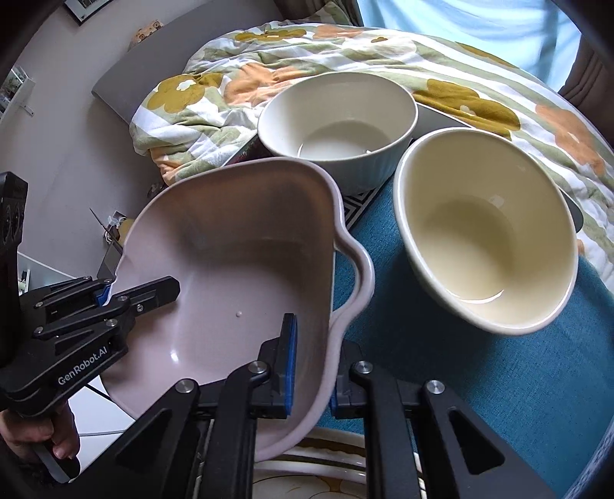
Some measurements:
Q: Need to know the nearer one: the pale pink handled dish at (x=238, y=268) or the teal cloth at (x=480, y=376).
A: The teal cloth.
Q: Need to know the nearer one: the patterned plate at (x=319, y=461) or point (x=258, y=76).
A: The patterned plate at (x=319, y=461).
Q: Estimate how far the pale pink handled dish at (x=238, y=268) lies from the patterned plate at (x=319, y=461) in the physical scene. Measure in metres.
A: 0.143 m.
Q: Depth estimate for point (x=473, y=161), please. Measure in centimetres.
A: 10.4 cm.
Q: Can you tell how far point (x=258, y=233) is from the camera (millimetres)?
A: 157 mm.
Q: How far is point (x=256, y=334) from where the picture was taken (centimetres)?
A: 14.2 cm.
